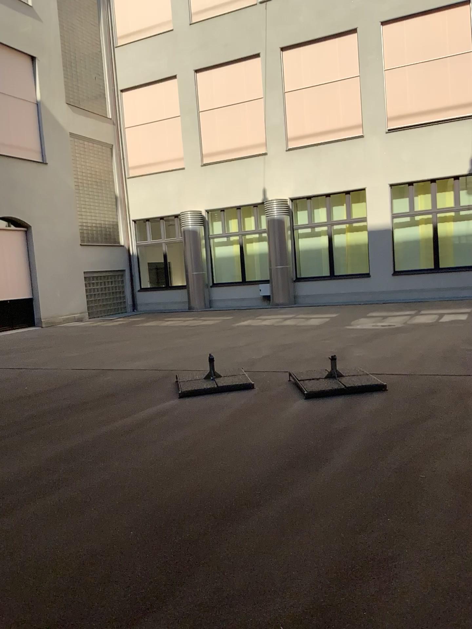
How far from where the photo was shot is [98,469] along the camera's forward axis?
156 inches

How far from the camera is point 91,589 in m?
2.51

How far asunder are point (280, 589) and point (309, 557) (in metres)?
0.28

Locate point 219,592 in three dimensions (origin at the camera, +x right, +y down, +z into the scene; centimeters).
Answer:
(-8, 128, 240)

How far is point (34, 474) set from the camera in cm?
398

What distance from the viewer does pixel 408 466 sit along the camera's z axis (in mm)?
3541

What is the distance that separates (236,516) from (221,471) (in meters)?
0.67

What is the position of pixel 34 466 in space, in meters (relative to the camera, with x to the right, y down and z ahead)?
(-1.59, 1.21, 4.12)

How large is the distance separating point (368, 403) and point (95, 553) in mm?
2950

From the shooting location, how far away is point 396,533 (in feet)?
9.00

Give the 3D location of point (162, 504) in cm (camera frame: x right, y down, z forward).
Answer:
(-47, 121, 333)

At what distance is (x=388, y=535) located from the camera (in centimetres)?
272

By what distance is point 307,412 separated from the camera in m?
4.84

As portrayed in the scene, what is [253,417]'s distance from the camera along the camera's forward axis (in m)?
4.85

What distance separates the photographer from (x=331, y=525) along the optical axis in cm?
288
